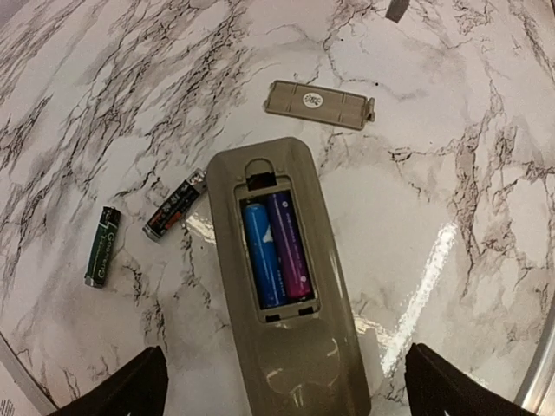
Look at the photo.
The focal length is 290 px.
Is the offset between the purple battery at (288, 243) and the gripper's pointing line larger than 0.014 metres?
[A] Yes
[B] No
A
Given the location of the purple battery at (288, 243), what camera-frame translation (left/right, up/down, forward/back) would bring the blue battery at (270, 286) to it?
right: 0.007 metres, up: 0.016 metres and forward: 0.004 metres
